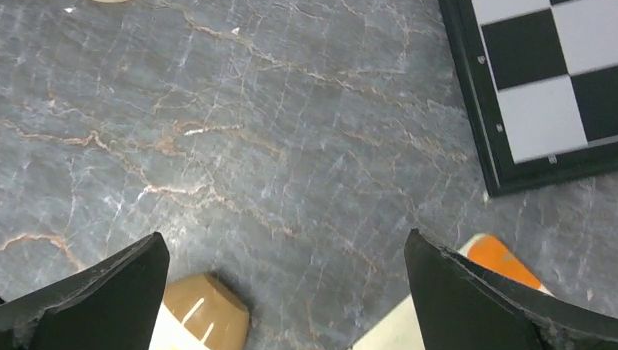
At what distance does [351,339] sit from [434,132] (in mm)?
122

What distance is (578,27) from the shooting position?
0.22 m

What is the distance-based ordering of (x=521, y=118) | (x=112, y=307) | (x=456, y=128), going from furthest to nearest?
1. (x=456, y=128)
2. (x=521, y=118)
3. (x=112, y=307)

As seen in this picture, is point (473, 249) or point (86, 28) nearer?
point (473, 249)

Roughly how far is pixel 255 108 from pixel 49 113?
5.00 inches

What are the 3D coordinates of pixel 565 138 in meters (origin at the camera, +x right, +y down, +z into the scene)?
(0.125, -0.018, 0.216)

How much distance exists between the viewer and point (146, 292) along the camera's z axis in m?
0.12

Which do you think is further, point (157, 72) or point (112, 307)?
point (157, 72)

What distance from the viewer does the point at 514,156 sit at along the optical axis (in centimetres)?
21.7

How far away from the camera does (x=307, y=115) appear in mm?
247

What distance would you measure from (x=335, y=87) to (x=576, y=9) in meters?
0.12

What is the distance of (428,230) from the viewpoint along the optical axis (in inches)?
9.31

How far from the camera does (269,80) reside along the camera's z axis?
25.0 centimetres

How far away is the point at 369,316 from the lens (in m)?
0.23

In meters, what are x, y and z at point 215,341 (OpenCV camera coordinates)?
(-0.048, 0.085, 0.215)

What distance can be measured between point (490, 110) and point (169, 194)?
178mm

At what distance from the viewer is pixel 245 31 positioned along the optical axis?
25.4cm

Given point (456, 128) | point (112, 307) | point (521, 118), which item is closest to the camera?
point (112, 307)

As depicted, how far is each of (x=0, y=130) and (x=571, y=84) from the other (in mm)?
321

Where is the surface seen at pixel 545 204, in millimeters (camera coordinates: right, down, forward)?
(126, 16, 234)

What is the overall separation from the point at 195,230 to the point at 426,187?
13.1 cm

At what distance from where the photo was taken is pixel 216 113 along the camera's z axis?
0.25 metres
